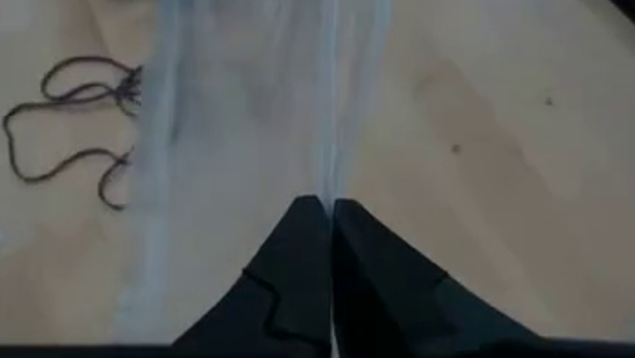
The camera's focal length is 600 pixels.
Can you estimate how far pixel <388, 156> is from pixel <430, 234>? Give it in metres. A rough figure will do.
around 0.06 metres
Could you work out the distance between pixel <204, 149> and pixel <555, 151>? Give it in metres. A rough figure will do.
around 0.22 metres
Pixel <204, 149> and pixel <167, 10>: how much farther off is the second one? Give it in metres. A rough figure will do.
around 0.06 metres
